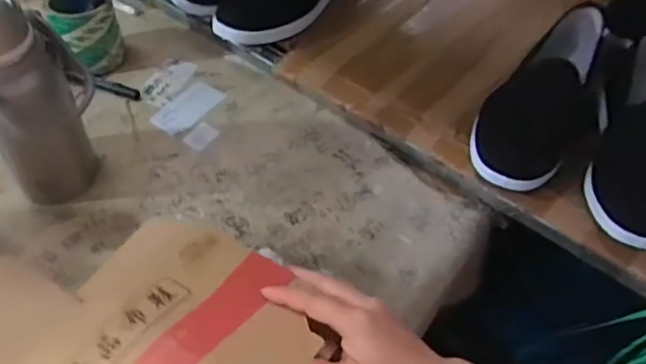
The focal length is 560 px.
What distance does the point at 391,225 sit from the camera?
656 mm

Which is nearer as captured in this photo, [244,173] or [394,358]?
[394,358]

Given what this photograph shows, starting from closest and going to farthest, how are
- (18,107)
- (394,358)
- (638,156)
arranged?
(394,358) < (18,107) < (638,156)

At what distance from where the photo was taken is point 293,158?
2.264 ft

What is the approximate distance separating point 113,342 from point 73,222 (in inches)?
9.89

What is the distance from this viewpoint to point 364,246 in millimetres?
629

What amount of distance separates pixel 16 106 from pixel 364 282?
394mm

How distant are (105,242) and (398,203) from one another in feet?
1.117

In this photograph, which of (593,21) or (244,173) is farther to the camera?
(593,21)

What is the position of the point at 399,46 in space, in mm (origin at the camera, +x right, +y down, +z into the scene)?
(97, -179, 801)

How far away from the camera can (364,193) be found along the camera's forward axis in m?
0.679

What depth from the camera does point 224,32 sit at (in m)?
0.769

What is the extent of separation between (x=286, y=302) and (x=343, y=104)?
372mm

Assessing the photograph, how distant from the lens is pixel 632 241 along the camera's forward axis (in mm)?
588

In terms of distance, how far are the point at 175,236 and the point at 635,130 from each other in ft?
1.562

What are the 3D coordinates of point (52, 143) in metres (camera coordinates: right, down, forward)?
(-0.283, -0.041, 0.556)

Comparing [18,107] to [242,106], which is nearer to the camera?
[18,107]

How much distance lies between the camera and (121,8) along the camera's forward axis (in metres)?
0.879

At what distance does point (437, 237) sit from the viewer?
65.3cm

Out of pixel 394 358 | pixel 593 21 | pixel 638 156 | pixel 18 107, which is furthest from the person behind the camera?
pixel 593 21

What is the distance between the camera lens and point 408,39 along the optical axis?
0.808m

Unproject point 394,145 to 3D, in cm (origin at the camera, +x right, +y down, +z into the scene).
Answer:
(8.3, -4.2, 71.9)

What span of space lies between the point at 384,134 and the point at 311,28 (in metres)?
0.232
